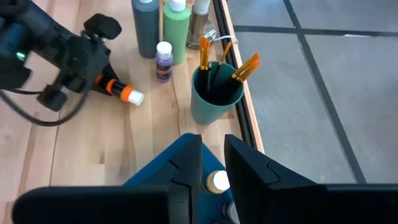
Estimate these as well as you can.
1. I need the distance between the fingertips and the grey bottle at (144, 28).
35 centimeters
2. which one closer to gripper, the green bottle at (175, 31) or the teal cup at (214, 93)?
the teal cup
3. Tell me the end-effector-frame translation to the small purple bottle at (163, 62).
8 centimeters to the left, 1 centimeter up, 30 centimeters forward
